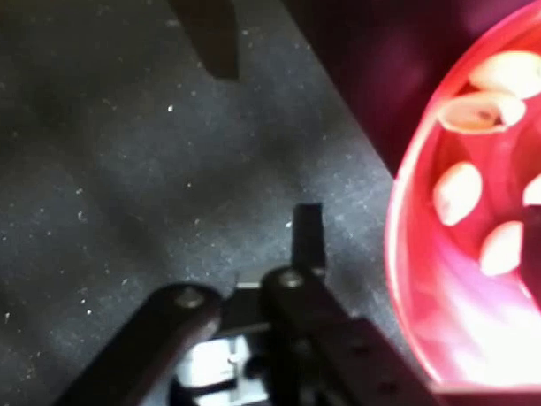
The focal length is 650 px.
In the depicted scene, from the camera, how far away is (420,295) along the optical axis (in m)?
0.17

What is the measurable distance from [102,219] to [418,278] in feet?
0.31

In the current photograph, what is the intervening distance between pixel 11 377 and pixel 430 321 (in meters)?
0.14

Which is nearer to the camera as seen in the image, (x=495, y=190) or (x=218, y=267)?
(x=495, y=190)

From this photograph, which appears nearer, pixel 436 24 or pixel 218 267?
pixel 436 24

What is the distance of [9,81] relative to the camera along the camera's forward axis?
18.1 centimetres

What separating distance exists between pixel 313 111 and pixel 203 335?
0.280 feet

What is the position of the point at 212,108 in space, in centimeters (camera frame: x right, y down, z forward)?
(-1.6, -2.6, 17.9)

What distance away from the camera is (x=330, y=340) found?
0.10m

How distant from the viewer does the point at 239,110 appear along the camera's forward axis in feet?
0.59

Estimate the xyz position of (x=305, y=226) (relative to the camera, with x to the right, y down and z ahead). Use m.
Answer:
(0.008, 0.005, 0.151)

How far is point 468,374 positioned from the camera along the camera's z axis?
175 millimetres

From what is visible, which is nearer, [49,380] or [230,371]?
[230,371]

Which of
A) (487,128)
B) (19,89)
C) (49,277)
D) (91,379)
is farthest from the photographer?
(49,277)

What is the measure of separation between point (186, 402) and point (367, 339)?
3.8 centimetres

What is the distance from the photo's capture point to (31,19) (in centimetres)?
17.3

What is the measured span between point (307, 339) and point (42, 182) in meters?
0.12

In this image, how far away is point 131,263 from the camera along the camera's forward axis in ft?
0.67

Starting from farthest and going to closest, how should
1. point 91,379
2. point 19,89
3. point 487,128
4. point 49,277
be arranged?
point 49,277, point 19,89, point 487,128, point 91,379

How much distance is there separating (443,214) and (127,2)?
101mm

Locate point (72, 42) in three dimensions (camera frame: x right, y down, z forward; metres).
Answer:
(-0.053, -0.043, 0.174)

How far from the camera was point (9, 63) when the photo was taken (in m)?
0.18

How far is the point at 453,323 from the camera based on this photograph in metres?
0.17
